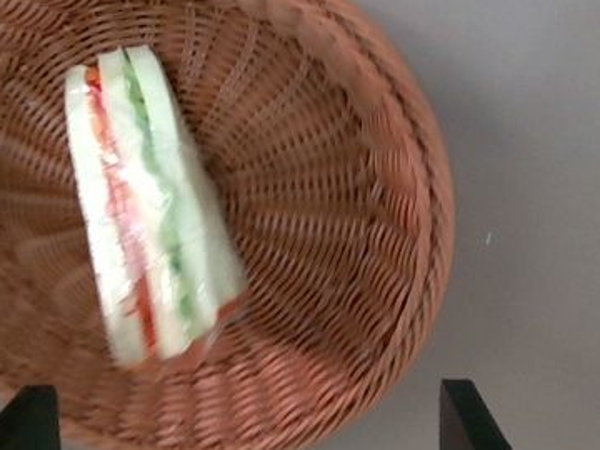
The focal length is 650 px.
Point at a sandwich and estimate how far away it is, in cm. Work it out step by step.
Pixel: (147, 220)
Endpoints: (84, 217), (213, 190)
Span in pixels = √((213 - 84)² + (217 - 190)²) = 132 px
Actual span ≈ 6.0 cm
Depth = focal length · actual span / span in pixels = 650 · 6.0 / 132 = 29.5 cm
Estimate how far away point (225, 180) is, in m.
0.36
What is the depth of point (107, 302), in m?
0.27
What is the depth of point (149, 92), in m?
0.31
